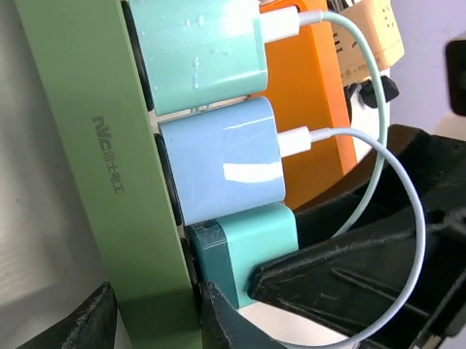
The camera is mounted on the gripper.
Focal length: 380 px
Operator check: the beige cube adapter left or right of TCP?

For the beige cube adapter, it's right.

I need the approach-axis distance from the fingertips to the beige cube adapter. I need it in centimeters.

About 22.4 centimetres along the axis.

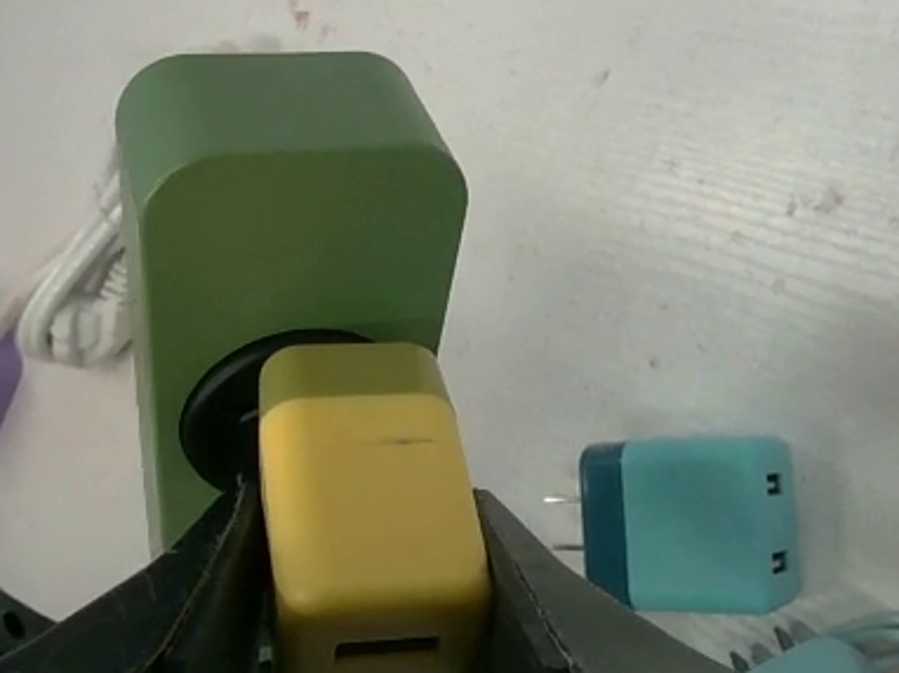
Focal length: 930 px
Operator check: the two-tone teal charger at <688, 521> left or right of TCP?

For the two-tone teal charger at <688, 521>, it's right.

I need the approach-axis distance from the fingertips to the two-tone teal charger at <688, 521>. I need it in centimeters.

About 3.4 centimetres along the axis.

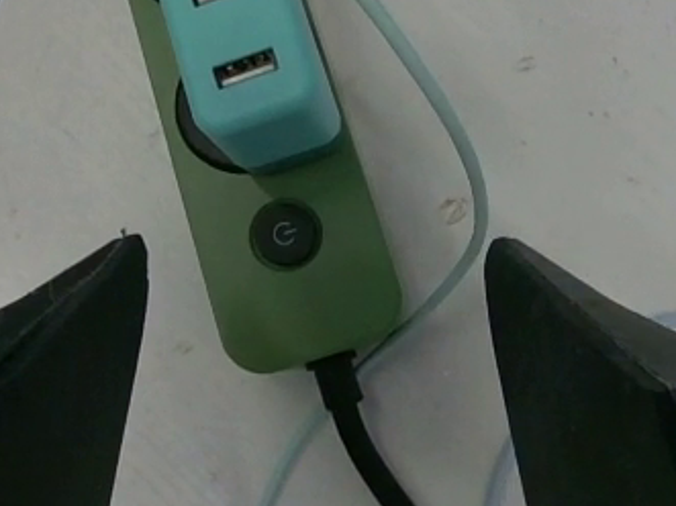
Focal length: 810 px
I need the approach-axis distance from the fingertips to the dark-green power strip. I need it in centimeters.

About 1.3 centimetres along the axis.

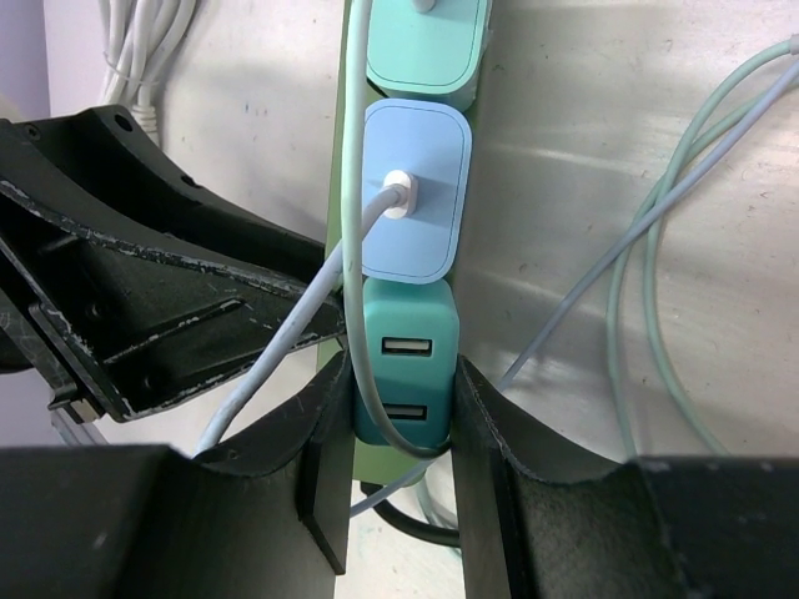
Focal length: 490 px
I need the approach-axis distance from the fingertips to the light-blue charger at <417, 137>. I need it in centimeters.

About 2.8 centimetres along the axis.

